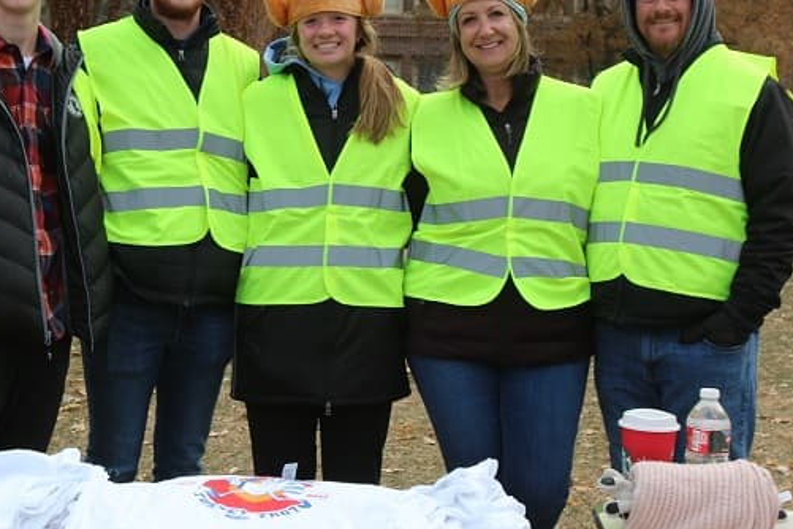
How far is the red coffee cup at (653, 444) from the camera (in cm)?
318.8
